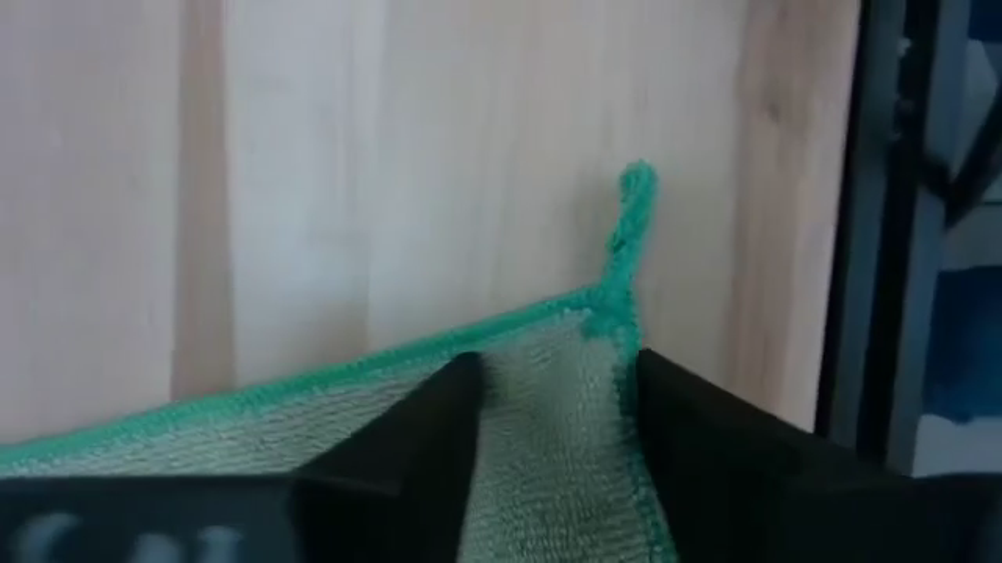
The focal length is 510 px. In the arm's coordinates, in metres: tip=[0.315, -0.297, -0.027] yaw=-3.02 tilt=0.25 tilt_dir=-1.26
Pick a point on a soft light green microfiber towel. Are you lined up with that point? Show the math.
Soft light green microfiber towel: at (565, 507)
Going straight down, the gripper lands at: (552, 374)
Gap right in the picture ≈ 0.003 m
Gap up in the picture ≈ -0.027 m
Picture right, in the arm's axes = (cos(yaw), sin(yaw)) = (cos(-3.02), sin(-3.02)) = (-0.993, -0.121)
Picture up, in the arm's axes = (-sin(yaw), cos(yaw)) = (0.121, -0.993)
Move = gap right * picture right + gap up * picture up = 0.003 * (-0.993, -0.121) + (-0.027) * (0.121, -0.993) = (-0.006, 0.026) m
Goal = tip + move = (0.315, -0.297) + (-0.006, 0.026) = (0.309, -0.271) m
Length of the move = sqrt((-0.006)^2 + 0.026^2) = 0.027 m
Lined up (within 0.02 m)? 0.027 >= 0.02, so no
